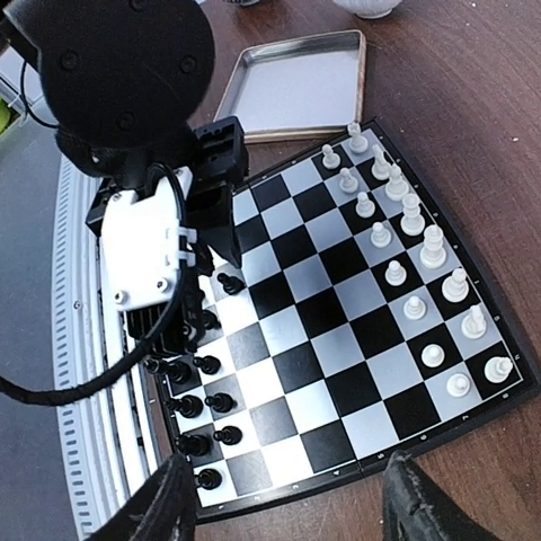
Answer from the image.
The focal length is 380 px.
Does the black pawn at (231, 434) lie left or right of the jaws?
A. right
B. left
B
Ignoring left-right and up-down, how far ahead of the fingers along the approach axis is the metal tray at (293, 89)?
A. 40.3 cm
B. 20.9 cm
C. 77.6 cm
A
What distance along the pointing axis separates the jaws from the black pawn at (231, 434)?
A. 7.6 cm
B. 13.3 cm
B
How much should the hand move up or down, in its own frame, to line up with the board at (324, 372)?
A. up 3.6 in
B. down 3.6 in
B
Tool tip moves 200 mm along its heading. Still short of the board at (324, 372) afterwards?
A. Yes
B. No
B
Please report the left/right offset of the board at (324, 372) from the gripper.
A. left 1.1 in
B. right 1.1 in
B
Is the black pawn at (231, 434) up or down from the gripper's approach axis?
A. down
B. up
A
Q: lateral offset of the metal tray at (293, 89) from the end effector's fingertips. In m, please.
Right 0.012 m.
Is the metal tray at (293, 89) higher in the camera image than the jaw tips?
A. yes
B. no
A
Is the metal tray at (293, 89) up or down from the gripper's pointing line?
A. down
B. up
B
